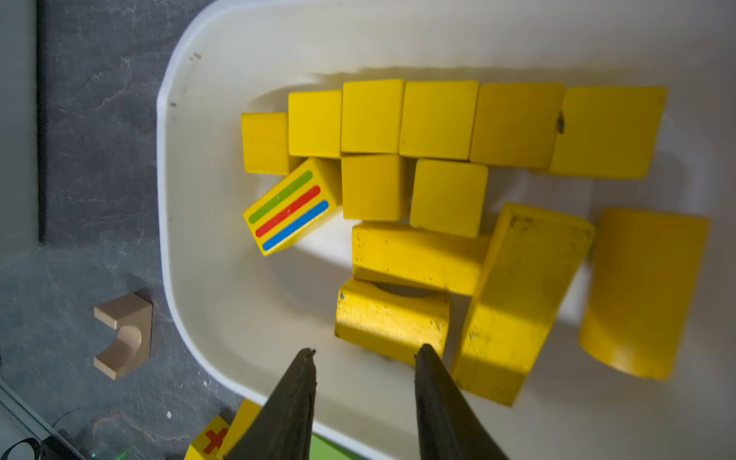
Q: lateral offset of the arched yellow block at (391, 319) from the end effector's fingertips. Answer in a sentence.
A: The horizontal offset in the image from the tool tip to the arched yellow block at (391, 319) is 1.5 cm to the right.
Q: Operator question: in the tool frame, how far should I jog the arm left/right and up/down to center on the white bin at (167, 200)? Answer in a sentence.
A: In gripper coordinates, pointing the fingers straight at the white bin at (167, 200) calls for a shift of 10.2 cm to the left and 3.7 cm up.
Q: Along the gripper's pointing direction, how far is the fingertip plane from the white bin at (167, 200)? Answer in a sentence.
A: The axial distance from the jaws to the white bin at (167, 200) is 6.2 cm.
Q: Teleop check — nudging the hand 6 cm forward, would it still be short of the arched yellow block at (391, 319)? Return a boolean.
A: False
